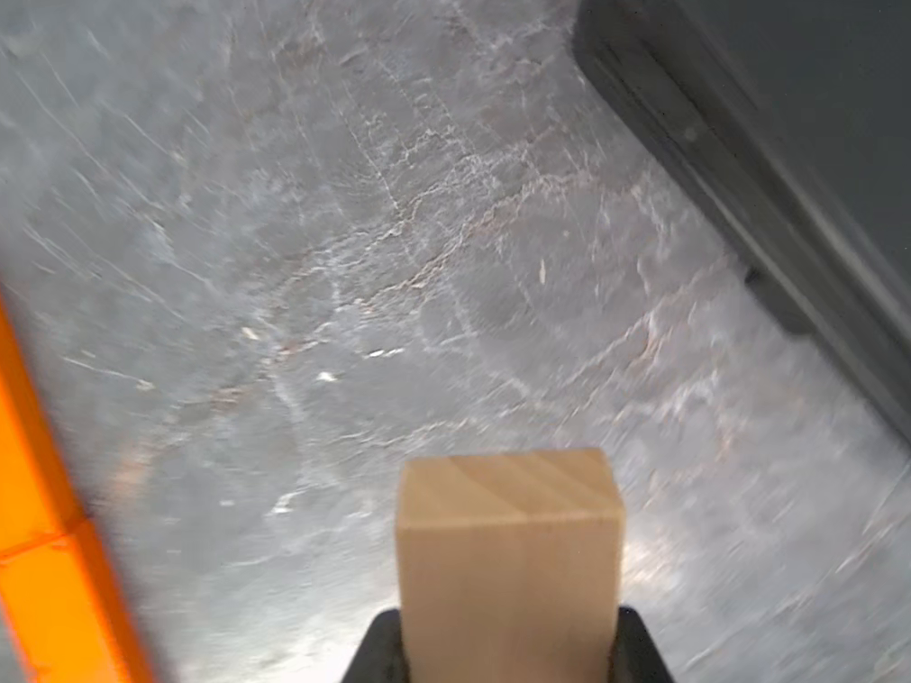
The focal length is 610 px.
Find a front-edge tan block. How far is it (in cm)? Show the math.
Position in the image: (505, 524)
Endpoints: (408, 660), (608, 660)
Size in the image = 608 − 408 = 200 px
Actual size ≈ 2.7 cm
Depth = focal length × actual size / size in the image = 610 × 2.7 / 200 = 8.2 cm
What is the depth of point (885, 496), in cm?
24.1
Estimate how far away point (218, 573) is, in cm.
22.9
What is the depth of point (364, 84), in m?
0.22
